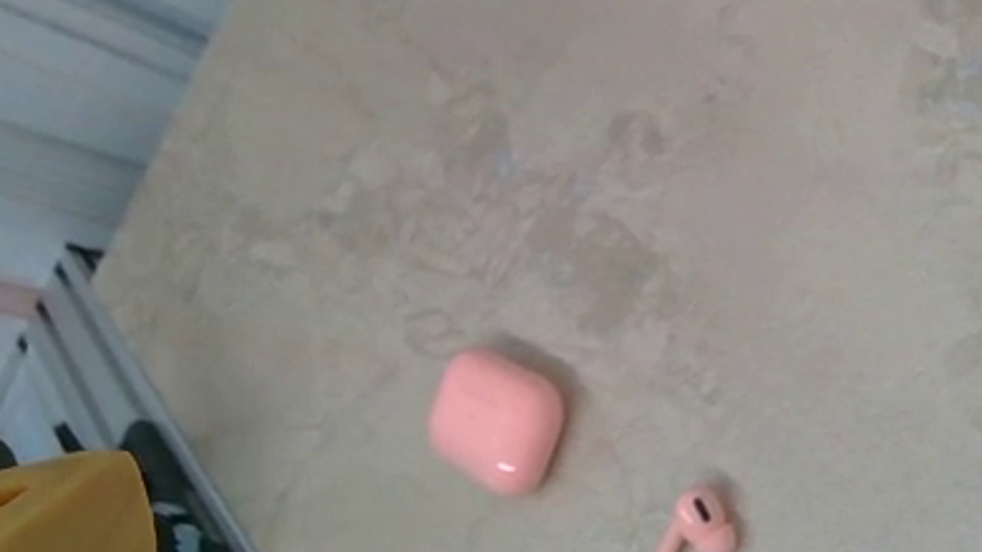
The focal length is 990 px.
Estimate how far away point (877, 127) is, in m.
0.320
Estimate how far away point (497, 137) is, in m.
0.441
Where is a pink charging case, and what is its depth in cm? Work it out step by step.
Location: (499, 412)
Edges: (469, 475), (523, 367)
Size in pixels = √((523 - 469)² + (475 - 367)²) = 121 px
Physical size ≈ 4.4 cm
Distance = focal length · physical size / size in pixels = 990 · 4.4 / 121 = 36.0 cm
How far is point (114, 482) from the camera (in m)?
0.090
